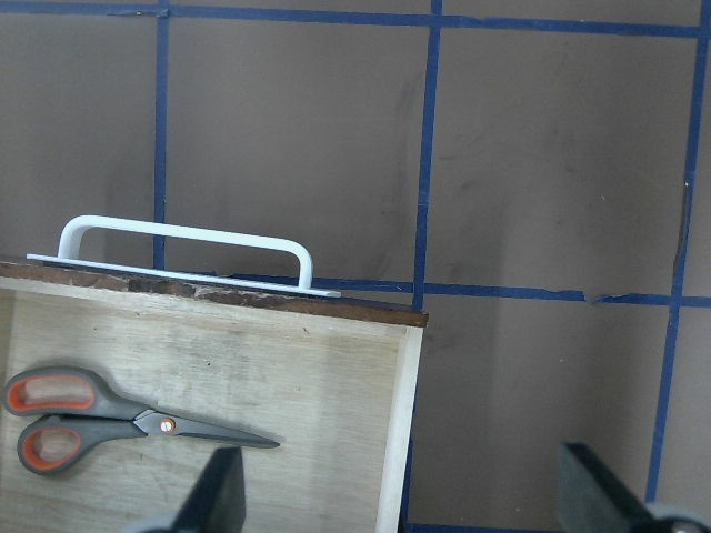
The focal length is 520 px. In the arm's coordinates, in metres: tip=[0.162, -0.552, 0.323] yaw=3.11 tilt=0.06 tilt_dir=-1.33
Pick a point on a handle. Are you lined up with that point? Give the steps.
Handle: pixel (50, 389)
Going straight down, the gripper lands at: (382, 334)
Error right in the image: about -0.244 m
Error up in the image: about -0.035 m
Image right, in the arm's axes = (cos(yaw), sin(yaw)) = (cos(3.11), sin(3.11)) = (-1.000, 0.032)
Image up, in the arm's axes = (-sin(yaw), cos(yaw)) = (-0.032, -1.000)
Move = error right * image right + error up * image up = -0.244 * (-1.000, 0.032) + (-0.035) * (-0.032, -1.000) = (0.245, 0.027) m
Target = tip + move = (0.162, -0.552) + (0.245, 0.027) = (0.407, -0.525) m
Distance to move = sqrt(0.245^2 + 0.027^2) = 0.246 m
Lined up (within 0.02 m)? 0.246 >= 0.02, so no
